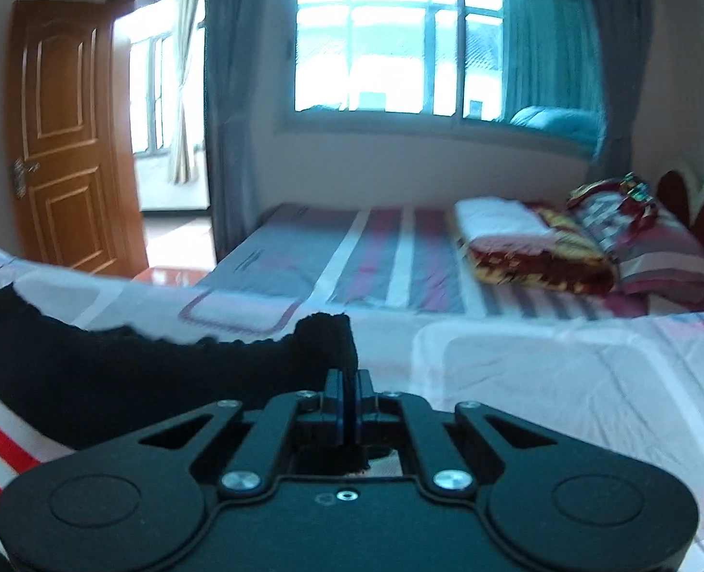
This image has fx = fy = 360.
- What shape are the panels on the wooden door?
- The door's panels are roughly rectangular.
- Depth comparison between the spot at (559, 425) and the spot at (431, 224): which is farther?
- The spot at (431, 224) is the farther one.
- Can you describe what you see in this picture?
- A dark gripper is in front of a pale patterned sheet with a piece of black clothing on it, and behind that are a striped bed with folded bedding and a pillow, a window with curtains, and an open wooden door.
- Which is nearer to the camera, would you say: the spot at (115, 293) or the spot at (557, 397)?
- It looks like the spot at (557, 397) is nearer.
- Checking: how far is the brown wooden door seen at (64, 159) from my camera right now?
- Maybe 1385 millimetres.
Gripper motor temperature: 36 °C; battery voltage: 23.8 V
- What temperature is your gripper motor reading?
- 36 °C
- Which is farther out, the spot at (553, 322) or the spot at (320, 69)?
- The spot at (320, 69) sits farther back.
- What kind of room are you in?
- I'm in a bedroom.
